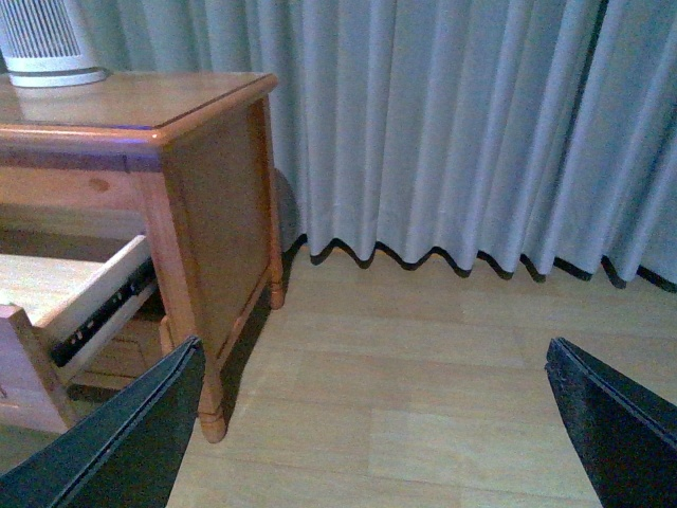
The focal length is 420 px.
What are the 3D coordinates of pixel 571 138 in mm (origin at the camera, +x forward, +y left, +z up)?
(877, -489, 254)

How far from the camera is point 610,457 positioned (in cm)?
8.0

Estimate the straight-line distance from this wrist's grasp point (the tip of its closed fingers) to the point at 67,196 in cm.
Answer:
47.5

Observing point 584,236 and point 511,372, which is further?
point 584,236

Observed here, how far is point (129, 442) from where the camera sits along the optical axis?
0.071 meters

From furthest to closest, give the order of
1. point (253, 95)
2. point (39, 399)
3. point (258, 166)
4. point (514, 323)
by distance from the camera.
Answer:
point (514, 323)
point (258, 166)
point (253, 95)
point (39, 399)

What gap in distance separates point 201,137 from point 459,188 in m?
0.675

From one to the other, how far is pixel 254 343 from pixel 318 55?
603 mm

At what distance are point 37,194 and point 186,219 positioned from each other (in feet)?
0.526

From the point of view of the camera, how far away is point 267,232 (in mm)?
819

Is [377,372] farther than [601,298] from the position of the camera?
No

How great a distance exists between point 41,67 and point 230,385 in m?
0.595

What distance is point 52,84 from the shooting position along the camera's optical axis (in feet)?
2.112

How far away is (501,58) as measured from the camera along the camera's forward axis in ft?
2.687

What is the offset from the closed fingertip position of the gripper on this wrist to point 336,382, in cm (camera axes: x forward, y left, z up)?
(68.8, 1.1, -20.9)

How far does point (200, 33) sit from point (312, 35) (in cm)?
26.1

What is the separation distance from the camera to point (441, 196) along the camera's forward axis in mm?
1035

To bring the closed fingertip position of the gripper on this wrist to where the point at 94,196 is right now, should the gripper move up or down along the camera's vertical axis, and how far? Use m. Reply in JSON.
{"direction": "up", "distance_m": 0.090}

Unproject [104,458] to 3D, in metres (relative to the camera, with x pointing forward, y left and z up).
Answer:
(0.064, 0.036, -0.031)

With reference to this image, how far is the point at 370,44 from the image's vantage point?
0.835 metres

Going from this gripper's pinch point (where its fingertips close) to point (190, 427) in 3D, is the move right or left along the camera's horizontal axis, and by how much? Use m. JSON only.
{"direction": "left", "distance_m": 0.041}

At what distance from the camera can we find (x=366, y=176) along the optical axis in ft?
3.234

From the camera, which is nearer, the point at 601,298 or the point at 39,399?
the point at 39,399

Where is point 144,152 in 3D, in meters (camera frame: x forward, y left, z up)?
(0.407, 0.189, 0.103)

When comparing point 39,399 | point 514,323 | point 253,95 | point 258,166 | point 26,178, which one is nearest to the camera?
point 39,399

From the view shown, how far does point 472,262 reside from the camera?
42.24 inches

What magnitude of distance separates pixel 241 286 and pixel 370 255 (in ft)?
1.652
